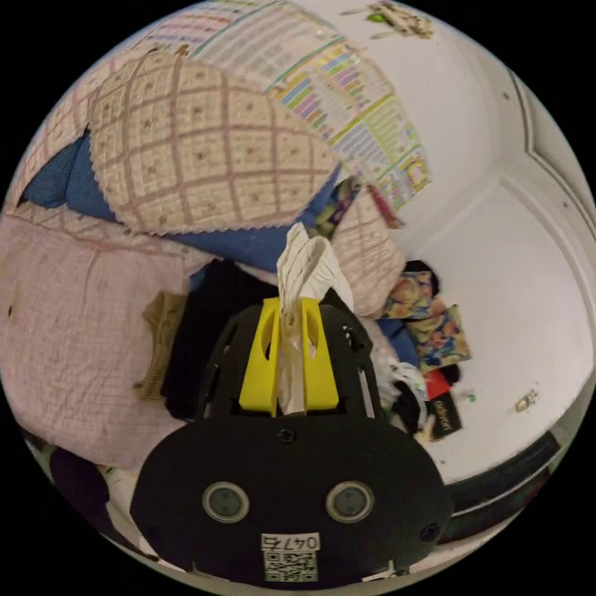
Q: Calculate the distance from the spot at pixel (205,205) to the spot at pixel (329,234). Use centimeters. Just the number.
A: 49.3
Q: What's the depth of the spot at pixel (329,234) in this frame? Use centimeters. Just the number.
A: 70.7
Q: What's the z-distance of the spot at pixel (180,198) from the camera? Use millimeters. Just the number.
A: 409
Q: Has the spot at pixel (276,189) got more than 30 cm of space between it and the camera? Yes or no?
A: Yes.
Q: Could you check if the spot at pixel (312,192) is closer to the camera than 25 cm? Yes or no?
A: No.
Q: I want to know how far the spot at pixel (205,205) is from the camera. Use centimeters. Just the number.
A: 44.5
